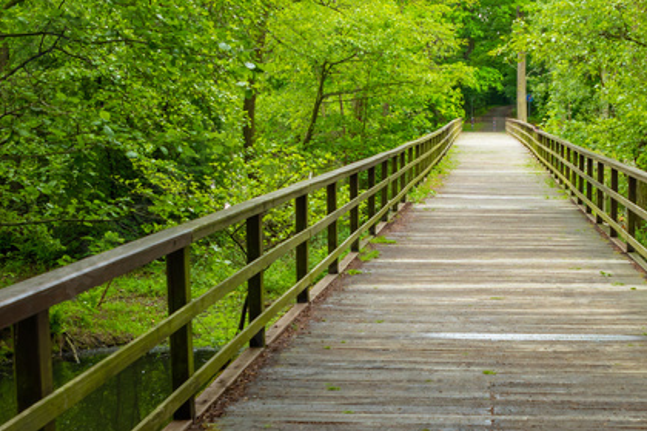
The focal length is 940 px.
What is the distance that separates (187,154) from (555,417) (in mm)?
4684

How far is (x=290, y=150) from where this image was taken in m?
13.6

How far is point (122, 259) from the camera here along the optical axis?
138 inches

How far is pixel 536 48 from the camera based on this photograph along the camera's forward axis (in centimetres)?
1059

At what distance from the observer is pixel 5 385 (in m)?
13.4

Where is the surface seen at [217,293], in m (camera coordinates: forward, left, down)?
(4.54, 0.48, 0.37)

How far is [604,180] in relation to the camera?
12.9m

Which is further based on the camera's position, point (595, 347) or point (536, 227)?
point (536, 227)

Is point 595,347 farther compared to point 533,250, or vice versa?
point 533,250

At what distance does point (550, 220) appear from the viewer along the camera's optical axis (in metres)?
12.8

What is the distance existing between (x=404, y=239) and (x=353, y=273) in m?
2.52

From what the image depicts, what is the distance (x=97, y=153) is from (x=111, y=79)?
43.3 inches

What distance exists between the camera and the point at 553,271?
868cm

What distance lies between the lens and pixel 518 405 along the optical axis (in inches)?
182

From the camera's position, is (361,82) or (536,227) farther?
(361,82)

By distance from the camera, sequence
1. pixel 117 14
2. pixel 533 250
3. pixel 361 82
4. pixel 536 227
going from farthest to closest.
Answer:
pixel 361 82
pixel 536 227
pixel 533 250
pixel 117 14

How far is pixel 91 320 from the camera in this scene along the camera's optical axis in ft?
48.5

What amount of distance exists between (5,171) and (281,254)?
2.50 metres

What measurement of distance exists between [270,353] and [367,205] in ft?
20.8

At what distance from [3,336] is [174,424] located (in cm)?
1057

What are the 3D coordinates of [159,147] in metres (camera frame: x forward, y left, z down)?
(7.86, 1.27, -0.53)

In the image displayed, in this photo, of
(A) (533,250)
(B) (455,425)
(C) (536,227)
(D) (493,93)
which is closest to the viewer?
(B) (455,425)

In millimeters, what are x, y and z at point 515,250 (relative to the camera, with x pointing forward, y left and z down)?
(10166, -2112, 379)
